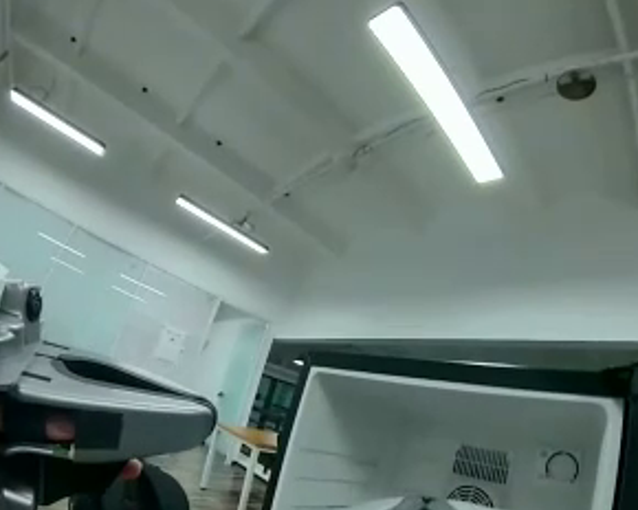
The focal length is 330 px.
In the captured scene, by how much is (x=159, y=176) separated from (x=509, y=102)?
4550mm

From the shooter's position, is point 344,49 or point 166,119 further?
point 166,119

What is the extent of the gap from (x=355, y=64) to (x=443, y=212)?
188.6 centimetres

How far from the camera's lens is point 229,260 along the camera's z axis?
5.296 meters

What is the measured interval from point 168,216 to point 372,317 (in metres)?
3.243

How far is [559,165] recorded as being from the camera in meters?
2.383

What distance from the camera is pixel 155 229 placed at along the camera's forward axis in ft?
15.745

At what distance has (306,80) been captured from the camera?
9.772 feet

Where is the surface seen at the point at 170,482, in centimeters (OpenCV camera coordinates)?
(-54.9, 71.1, 96.5)

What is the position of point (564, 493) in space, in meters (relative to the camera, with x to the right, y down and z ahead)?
(0.293, 0.292, 0.263)

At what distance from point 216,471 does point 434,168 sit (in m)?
4.345

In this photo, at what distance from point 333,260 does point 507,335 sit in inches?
116.63

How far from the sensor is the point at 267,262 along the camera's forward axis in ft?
18.553

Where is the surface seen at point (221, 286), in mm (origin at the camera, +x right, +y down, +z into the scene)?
(-1463, 439, 5132)

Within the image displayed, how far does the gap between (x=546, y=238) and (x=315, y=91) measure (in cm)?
246.4

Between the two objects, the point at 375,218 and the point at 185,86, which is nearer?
the point at 185,86

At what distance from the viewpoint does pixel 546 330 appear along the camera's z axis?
218.2 centimetres

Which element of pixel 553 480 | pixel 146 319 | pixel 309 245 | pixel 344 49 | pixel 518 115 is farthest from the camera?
pixel 309 245

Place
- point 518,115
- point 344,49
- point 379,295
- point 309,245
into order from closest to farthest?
1. point 518,115
2. point 344,49
3. point 379,295
4. point 309,245

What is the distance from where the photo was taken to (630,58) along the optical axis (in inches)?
44.62

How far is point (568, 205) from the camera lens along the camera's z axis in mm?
2548

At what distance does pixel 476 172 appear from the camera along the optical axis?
193.3 cm

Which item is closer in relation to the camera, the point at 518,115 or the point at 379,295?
the point at 518,115
